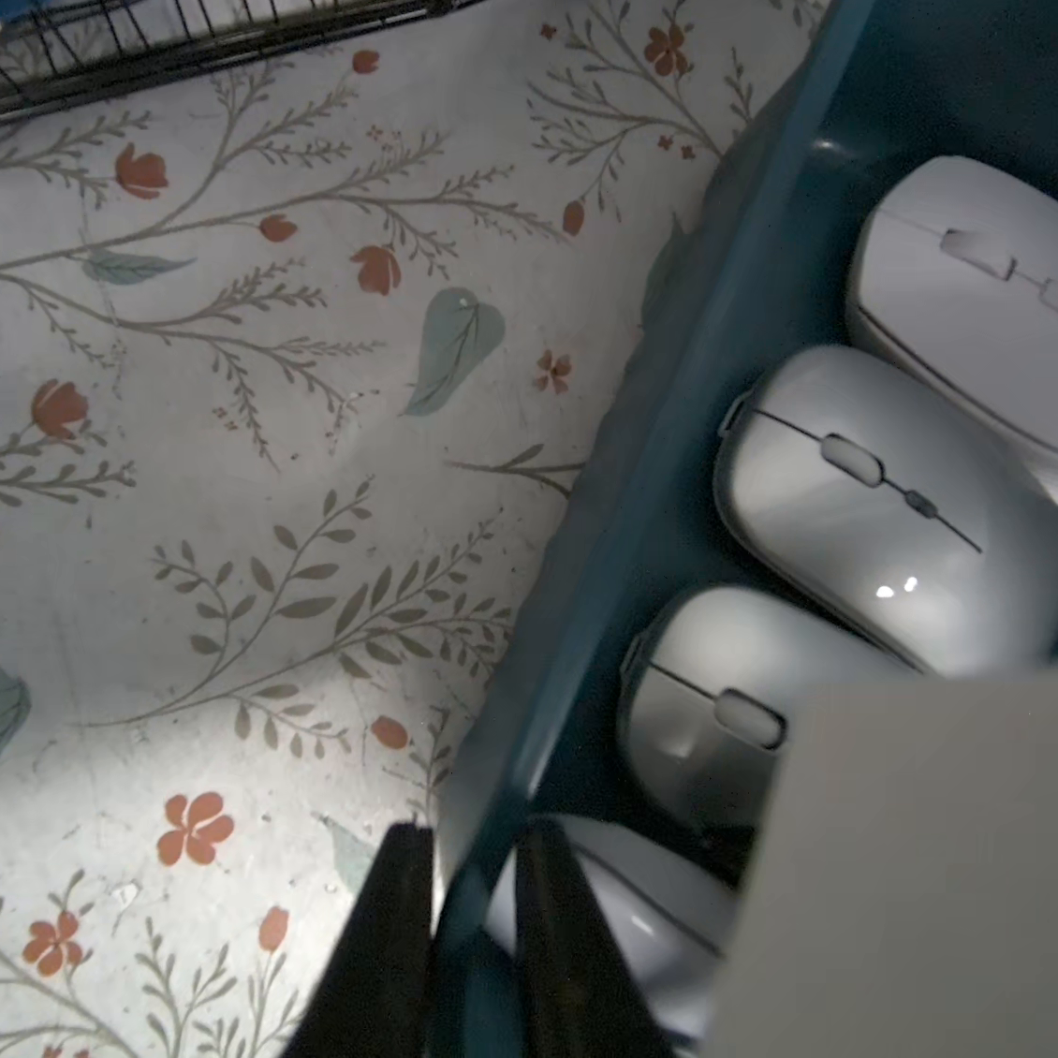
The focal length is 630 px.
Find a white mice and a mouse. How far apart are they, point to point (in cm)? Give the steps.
White mice: pixel (1000, 299), depth ≈ 14.6 cm
Mouse: pixel (874, 493), depth ≈ 13.3 cm
Gap across the image ≈ 5.6 cm
Depth gap = 14.6 − 13.3 = 1.3 cm
Total distance = √(gap across the image² + depth gap²) = √(5.6² + 1.3²) = 5.7 cm
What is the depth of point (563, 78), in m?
0.161
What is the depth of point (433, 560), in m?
0.154
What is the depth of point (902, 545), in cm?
13.2
